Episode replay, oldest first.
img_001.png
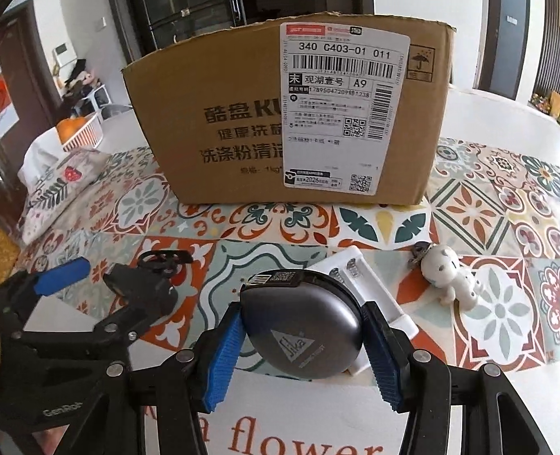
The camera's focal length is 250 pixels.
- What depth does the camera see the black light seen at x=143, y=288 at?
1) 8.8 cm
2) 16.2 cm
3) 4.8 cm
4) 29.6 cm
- 2)
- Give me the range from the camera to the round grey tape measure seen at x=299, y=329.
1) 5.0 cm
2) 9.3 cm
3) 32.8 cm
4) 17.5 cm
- 2)
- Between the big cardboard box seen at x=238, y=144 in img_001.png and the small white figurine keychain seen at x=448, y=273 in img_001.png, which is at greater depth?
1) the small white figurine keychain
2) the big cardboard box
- 2)
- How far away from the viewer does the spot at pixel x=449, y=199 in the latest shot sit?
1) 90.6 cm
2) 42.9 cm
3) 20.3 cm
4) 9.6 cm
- 3)
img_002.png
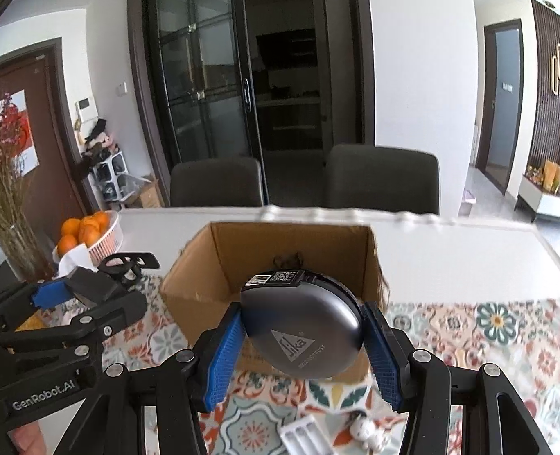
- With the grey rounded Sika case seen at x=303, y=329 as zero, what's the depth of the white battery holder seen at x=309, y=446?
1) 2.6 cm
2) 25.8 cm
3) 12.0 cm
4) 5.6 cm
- 3)
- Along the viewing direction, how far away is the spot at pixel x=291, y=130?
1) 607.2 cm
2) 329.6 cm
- 2)
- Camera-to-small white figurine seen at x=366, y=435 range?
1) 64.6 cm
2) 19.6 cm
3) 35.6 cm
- 2)
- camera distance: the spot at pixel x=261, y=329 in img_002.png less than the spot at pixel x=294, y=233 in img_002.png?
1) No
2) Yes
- 2)
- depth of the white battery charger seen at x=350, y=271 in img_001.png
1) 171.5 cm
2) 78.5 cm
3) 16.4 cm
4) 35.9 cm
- 3)
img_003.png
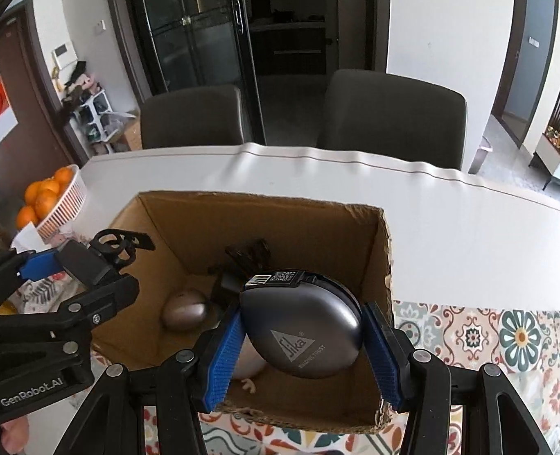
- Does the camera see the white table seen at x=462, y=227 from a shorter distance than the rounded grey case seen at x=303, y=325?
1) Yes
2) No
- 2)
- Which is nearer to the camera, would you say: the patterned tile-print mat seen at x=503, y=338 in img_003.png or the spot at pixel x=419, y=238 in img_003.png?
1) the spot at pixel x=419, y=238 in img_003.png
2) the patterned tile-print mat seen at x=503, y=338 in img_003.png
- 2)
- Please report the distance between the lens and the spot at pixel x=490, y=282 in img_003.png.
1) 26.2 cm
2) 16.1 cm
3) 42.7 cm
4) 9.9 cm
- 1)
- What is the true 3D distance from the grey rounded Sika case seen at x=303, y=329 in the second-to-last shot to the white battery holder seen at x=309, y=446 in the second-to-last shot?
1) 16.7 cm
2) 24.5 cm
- 2)
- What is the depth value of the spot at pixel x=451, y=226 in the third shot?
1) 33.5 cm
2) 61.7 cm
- 1)
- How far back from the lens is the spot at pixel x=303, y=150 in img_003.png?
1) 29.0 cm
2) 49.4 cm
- 2)
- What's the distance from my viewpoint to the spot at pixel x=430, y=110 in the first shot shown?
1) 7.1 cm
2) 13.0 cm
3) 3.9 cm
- 2)
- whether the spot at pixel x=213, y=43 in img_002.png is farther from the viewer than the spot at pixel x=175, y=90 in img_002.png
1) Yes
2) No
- 2)
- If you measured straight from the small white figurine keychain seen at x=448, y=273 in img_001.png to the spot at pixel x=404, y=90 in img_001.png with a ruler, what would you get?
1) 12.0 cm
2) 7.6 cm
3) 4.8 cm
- 1)
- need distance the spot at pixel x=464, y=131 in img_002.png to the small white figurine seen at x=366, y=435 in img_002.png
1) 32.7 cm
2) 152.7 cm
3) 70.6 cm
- 2)
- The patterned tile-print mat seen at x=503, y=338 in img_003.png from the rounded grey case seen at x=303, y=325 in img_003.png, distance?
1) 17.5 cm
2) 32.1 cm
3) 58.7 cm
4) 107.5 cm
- 2)
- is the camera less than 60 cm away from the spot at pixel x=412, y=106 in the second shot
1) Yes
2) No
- 2)
